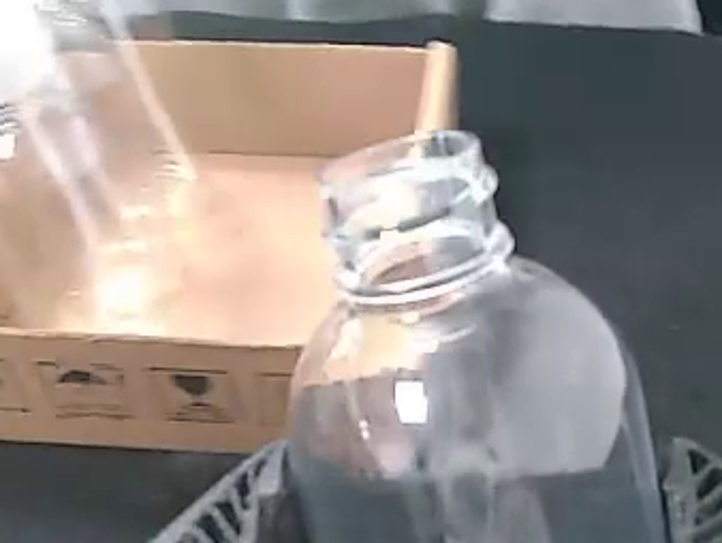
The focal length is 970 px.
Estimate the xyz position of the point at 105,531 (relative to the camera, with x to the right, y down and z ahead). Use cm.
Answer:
(-6.9, 7.1, 27.0)

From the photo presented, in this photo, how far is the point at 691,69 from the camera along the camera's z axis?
1.302 ft

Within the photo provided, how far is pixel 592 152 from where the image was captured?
0.366m

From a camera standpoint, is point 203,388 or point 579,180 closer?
point 203,388

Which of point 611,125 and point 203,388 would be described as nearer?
point 203,388

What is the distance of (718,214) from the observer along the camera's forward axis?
1.099 ft

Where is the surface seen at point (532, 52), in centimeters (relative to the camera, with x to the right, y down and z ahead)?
(7.4, -9.5, 41.8)

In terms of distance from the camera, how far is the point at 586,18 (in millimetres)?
410

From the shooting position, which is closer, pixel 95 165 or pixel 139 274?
pixel 95 165

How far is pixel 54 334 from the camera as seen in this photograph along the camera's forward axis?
262 mm

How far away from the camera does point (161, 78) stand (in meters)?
0.362

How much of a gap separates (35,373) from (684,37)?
29.8 centimetres

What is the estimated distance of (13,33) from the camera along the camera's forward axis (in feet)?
0.758

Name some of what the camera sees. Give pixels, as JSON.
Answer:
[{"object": "clear uncapped bottle", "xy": [471, 394]}]

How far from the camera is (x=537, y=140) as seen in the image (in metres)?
0.375

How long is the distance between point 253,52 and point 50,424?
149mm

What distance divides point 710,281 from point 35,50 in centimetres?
21.2

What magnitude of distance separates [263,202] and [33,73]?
0.421 ft
